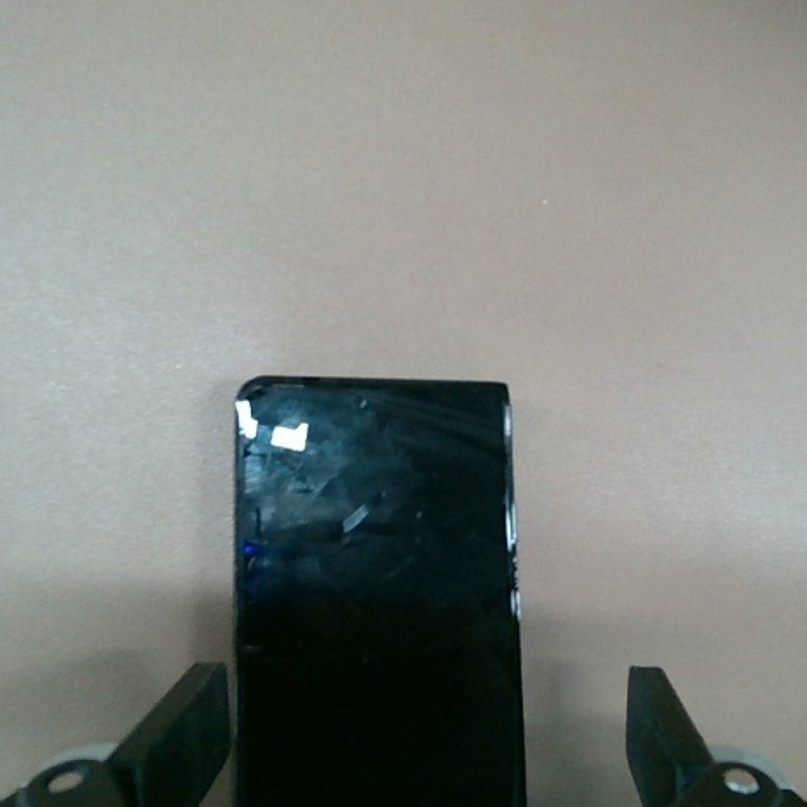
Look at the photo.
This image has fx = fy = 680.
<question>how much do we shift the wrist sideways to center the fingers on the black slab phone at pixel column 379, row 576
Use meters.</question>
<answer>Left 0.011 meters.</answer>
